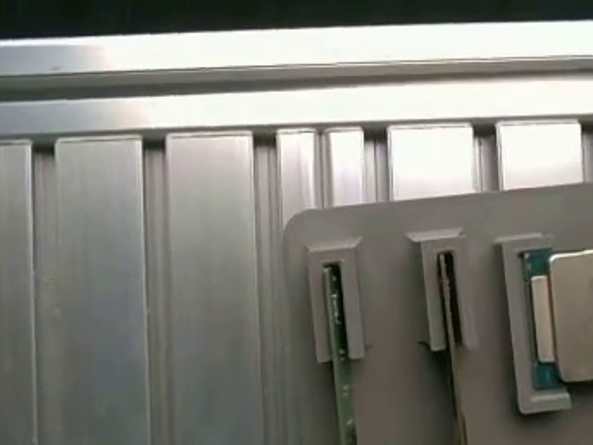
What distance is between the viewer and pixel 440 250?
209 mm

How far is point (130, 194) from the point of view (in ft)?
0.82

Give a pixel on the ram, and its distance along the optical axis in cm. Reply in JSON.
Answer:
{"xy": [342, 390], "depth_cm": 21.2}

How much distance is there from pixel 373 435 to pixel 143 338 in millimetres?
88

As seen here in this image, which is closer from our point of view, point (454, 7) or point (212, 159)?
point (212, 159)

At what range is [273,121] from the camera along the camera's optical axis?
24.7 cm

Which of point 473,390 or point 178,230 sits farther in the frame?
point 178,230

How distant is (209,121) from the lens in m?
0.25

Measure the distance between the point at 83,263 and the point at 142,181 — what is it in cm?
3.6

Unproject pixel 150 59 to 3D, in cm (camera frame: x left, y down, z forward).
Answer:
(5.2, -5.9, 25.1)

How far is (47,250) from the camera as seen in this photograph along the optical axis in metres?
0.25

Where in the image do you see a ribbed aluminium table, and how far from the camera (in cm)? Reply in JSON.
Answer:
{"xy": [78, 373], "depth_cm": 24.9}

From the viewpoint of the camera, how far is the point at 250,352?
0.24 metres

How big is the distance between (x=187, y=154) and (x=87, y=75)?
0.05 meters

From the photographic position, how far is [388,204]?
0.23 meters

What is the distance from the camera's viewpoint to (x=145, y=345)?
0.25 meters

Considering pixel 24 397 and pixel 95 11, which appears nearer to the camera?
pixel 24 397

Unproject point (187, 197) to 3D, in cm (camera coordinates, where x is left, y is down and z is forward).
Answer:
(3.9, -0.9, 24.9)
